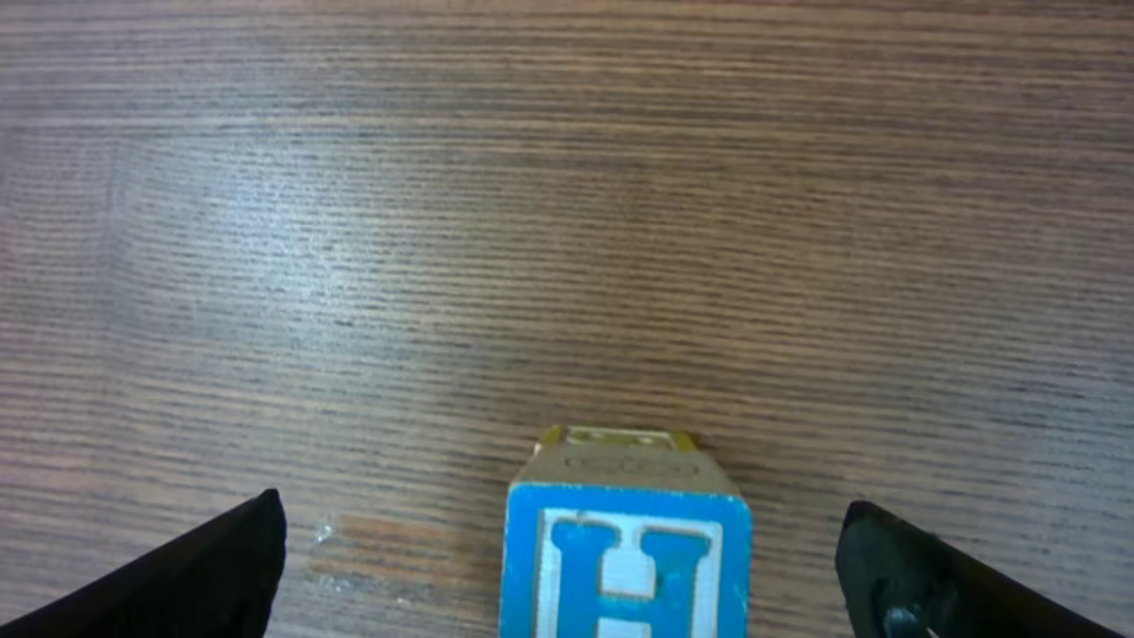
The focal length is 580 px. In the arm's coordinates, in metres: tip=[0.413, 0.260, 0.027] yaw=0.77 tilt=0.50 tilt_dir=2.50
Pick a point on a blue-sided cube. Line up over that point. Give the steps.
Blue-sided cube: at (628, 530)
Where the gripper would land: (559, 529)
Offset right in the picture ≈ 0.011 m
Offset up in the picture ≈ 0.007 m
Picture right, in the arm's axes = (cos(yaw), sin(yaw)) = (cos(0.77), sin(0.77)) = (0.718, 0.696)
Picture up, in the arm's axes = (-sin(yaw), cos(yaw)) = (-0.696, 0.718)
Move = offset right × picture right + offset up × picture up = 0.011 × (0.718, 0.696) + 0.007 × (-0.696, 0.718) = (0.003, 0.013) m
New position = tip + move = (0.413, 0.260) + (0.003, 0.013) = (0.416, 0.273) m
Length of the move = √(0.003² + 0.013²) = 0.013 m
Lined up to begin with (within 0.02 m)? 0.013 < 0.02, so yes
